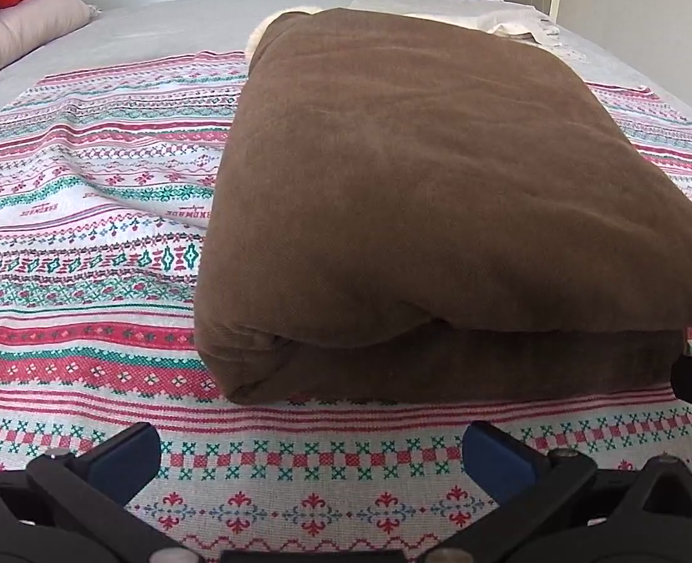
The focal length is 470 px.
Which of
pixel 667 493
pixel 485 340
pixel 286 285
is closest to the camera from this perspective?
pixel 667 493

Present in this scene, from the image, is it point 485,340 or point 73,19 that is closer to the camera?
point 485,340

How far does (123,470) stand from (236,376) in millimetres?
95

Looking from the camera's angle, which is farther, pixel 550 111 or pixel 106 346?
pixel 550 111

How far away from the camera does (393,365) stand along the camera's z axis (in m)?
0.202

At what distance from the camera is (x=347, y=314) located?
0.565ft

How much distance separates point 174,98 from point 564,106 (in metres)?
0.452

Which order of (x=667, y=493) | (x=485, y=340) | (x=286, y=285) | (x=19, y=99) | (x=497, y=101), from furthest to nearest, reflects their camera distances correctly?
(x=19, y=99) > (x=497, y=101) > (x=485, y=340) > (x=286, y=285) > (x=667, y=493)

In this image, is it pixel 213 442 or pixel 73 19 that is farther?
pixel 73 19

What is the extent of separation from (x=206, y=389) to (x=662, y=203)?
0.258 meters

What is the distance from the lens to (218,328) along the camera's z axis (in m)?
0.180

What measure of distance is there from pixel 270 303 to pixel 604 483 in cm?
12.7

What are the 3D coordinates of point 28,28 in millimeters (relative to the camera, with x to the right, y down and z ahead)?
(-793, -680, 860)

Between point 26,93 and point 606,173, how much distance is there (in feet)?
2.767

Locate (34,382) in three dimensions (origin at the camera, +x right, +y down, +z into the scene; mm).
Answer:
(-168, 52, 207)

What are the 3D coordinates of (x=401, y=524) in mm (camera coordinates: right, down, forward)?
(25, 101, 176)

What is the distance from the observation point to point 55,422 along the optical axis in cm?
19.1

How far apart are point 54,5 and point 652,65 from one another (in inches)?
80.67

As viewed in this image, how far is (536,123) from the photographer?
0.268m

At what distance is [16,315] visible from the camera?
244mm

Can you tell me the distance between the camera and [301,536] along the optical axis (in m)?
0.169

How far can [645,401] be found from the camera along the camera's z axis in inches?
8.77

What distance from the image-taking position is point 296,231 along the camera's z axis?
0.579 ft
